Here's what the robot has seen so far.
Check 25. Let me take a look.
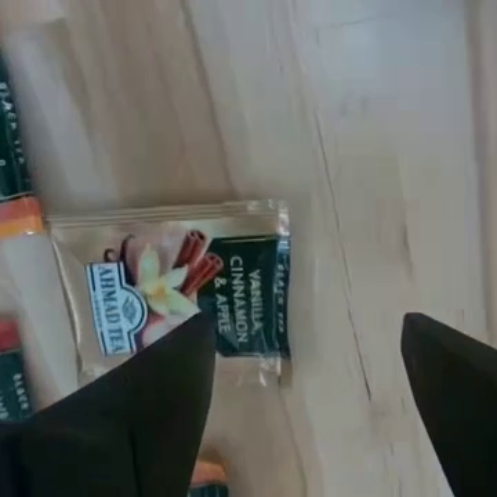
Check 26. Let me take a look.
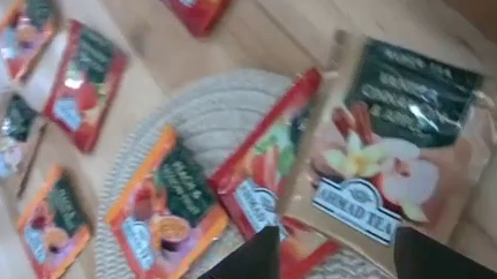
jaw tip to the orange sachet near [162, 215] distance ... 4.8 inches.
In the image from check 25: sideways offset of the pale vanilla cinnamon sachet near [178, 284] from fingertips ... Left: 1.6 inches.
